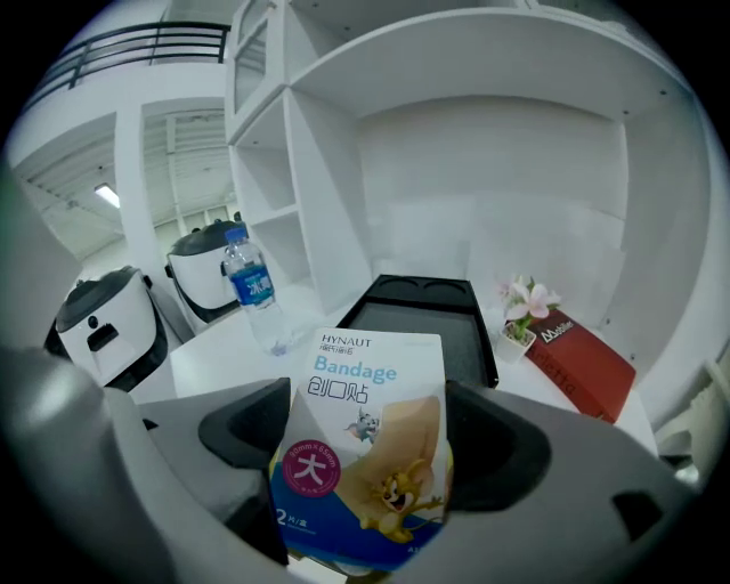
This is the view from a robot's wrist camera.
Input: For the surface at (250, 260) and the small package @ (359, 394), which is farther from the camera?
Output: The surface at (250, 260)
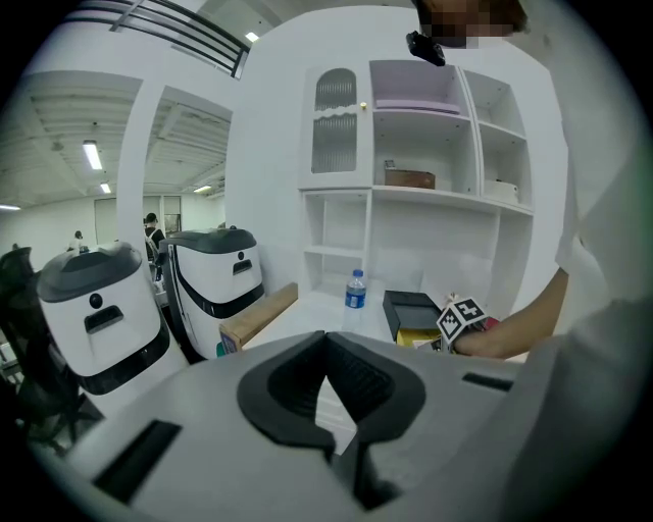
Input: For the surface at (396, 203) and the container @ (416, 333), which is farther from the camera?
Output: The surface at (396, 203)
